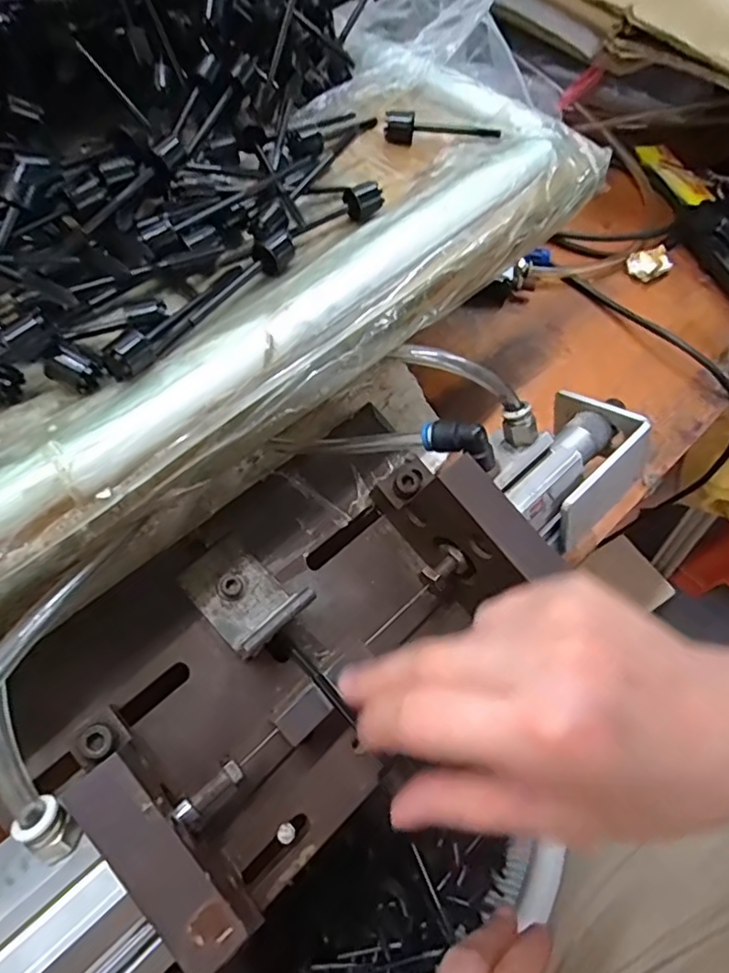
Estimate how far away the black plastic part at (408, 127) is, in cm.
33.1
